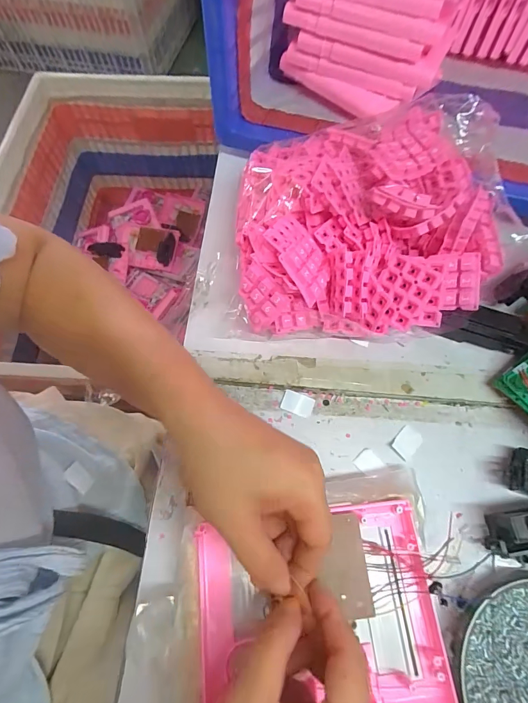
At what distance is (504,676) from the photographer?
0.263 meters

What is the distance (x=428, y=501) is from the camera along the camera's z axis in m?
0.314

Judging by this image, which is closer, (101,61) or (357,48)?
(357,48)

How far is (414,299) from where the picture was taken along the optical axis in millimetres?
326

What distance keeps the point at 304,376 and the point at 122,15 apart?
1725mm

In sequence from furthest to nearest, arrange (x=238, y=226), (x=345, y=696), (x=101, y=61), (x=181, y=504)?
(x=101, y=61) → (x=238, y=226) → (x=181, y=504) → (x=345, y=696)

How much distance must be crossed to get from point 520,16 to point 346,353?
20.31 inches

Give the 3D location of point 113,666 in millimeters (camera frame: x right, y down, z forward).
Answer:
(-133, 277, 319)

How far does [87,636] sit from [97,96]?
1203 mm

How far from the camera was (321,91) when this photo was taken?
17.93 inches

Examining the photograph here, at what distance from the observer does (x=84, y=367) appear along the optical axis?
0.943 feet

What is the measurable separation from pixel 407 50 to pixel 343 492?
0.459 m

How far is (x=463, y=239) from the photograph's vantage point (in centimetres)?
31.8

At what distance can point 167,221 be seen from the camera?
1.178 metres

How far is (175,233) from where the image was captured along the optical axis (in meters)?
1.064

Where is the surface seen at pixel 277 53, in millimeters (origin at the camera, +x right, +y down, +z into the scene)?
(18, -382, 465)

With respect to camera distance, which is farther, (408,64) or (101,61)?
(101,61)

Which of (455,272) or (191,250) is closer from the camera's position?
(455,272)

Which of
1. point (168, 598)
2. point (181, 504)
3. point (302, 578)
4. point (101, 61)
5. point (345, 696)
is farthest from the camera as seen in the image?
point (101, 61)

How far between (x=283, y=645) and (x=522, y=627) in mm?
207

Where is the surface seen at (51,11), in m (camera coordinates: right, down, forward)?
(-0.816, -1.306, 1.393)

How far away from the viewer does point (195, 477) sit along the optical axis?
20.6 centimetres

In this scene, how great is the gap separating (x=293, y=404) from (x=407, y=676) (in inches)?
8.30
